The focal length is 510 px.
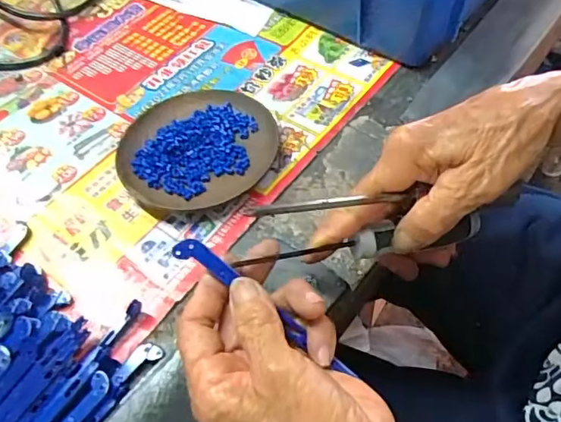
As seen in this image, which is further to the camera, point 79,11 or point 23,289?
point 79,11

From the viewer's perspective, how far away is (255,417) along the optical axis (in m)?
0.20

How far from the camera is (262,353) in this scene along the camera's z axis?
210 mm

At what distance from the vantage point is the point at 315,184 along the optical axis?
36.0cm

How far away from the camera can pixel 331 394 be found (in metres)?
0.20

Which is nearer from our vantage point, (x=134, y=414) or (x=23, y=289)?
(x=134, y=414)

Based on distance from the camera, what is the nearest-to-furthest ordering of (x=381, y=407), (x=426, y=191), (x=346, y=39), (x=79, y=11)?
(x=381, y=407)
(x=426, y=191)
(x=346, y=39)
(x=79, y=11)

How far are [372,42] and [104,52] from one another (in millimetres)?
248

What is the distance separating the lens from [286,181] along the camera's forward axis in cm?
36.1

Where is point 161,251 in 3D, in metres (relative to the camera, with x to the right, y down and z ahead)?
(-0.079, 0.027, 0.334)

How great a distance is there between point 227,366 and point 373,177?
0.11 metres

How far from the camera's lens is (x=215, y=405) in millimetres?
212

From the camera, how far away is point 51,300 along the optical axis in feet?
1.03

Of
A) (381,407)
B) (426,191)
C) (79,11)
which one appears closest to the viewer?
(381,407)

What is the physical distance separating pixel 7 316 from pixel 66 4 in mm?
357

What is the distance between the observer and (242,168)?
36.0cm

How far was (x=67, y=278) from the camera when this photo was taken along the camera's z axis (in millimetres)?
328

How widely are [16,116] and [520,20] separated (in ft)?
1.45

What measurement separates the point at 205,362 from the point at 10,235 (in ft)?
0.66

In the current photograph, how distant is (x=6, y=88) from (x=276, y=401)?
394 millimetres

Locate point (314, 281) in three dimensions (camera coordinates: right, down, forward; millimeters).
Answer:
(20, 42, 299)

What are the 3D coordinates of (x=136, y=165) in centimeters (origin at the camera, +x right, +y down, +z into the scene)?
(-10.5, -3.3, 36.8)

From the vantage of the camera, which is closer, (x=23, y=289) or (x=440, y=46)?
(x=23, y=289)
